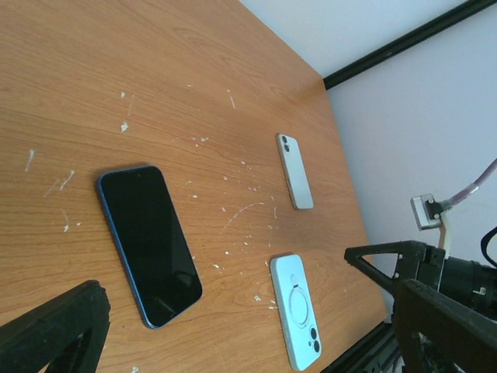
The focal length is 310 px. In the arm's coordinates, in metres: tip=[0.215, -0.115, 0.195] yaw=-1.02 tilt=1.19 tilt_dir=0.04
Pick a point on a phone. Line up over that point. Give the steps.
Phone: at (137, 203)
Where the gripper would land: (30, 329)
Gap right in the image ≈ 0.053 m
Gap up in the image ≈ 0.111 m
Image right, in the arm's axes = (cos(yaw), sin(yaw)) = (cos(-1.02), sin(-1.02)) = (0.523, -0.852)
Image up, in the arm's axes = (-sin(yaw), cos(yaw)) = (0.852, 0.523)
Move = gap right × image right + gap up × image up = 0.053 × (0.523, -0.852) + 0.111 × (0.852, 0.523) = (0.122, 0.013) m
Goal = tip + move = (0.215, -0.115) + (0.122, 0.013) = (0.337, -0.102) m
Length of the move = √(0.122² + 0.013²) = 0.123 m
Lined up before the move (within 0.02 m)? 0.123 ≥ 0.02, so no
